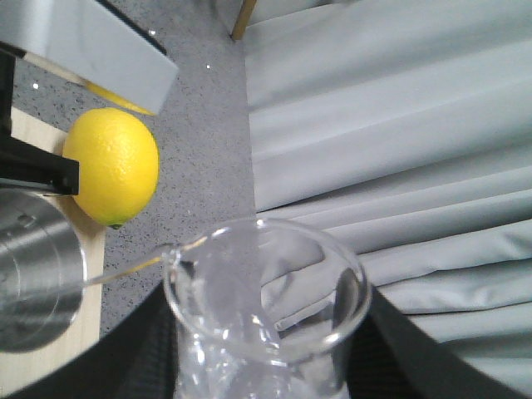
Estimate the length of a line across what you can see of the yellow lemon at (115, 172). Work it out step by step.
Real size: about 8.1 cm
Opposite edges: (100, 109), (127, 219)
Size in pixels = sqrt((127 - 100)^2 + (219 - 109)^2) = 113 px
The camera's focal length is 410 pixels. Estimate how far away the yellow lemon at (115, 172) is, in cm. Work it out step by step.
Depth = focal length * real size / size in pixels = 410 * 8.1 / 113 = 29.4 cm
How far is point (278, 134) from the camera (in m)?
0.701
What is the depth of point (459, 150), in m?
0.580
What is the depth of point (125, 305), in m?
0.356
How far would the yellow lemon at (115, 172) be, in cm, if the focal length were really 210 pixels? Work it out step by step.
Depth = focal length * real size / size in pixels = 210 * 8.1 / 113 = 15.1 cm
